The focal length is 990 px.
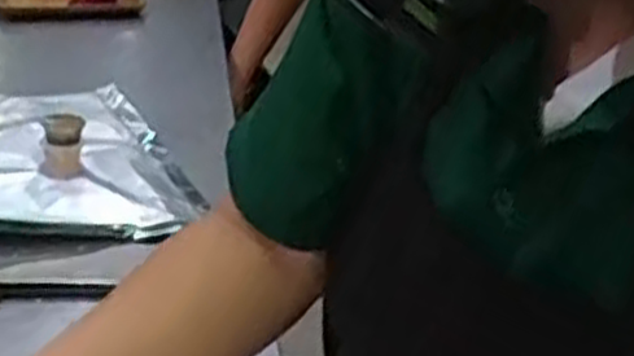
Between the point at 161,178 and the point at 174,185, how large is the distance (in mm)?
24

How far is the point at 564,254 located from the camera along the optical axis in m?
0.49

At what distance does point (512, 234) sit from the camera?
1.673 ft

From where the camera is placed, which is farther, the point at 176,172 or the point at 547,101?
the point at 176,172

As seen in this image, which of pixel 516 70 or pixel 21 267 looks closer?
pixel 516 70

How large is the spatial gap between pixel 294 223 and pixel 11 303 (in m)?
0.38

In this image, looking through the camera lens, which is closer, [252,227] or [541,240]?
[541,240]

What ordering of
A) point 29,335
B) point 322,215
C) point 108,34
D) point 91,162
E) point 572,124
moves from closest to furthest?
point 572,124 < point 322,215 < point 29,335 < point 91,162 < point 108,34

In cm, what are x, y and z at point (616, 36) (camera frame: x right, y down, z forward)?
(15.4, -7.3, 50.4)

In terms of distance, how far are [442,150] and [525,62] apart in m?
0.07

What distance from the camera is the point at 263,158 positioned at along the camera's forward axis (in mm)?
654

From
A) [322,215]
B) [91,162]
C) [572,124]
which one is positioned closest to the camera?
[572,124]

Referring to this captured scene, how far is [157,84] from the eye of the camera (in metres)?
1.81

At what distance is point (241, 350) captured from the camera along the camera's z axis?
664 mm

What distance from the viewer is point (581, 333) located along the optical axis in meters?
0.49

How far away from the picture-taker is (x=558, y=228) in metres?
0.50

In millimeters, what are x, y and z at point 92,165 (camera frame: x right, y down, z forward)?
(-255, -15, 1144)

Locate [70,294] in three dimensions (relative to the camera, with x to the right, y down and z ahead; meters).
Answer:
(-0.229, 0.109, 0.936)

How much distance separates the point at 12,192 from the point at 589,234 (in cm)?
77.1

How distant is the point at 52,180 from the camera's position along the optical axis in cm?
112.5

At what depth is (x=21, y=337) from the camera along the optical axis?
904mm

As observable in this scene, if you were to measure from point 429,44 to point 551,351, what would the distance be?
0.17m

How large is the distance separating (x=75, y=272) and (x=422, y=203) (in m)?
0.49
